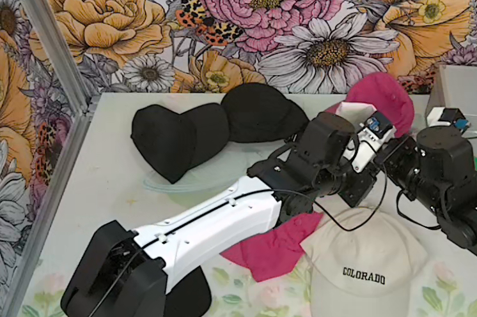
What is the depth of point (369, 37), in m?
1.132
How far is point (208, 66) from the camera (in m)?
1.203
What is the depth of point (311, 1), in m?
1.064
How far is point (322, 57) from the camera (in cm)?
118.7
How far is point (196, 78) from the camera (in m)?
1.241
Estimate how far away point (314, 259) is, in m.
0.931
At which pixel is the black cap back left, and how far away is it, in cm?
(149, 126), 112.3 cm
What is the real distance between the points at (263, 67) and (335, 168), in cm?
58.0
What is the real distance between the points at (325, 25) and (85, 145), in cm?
62.8
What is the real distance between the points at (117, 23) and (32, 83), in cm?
22.4
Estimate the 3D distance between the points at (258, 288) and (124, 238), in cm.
47.7
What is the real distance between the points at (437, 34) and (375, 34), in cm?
14.4
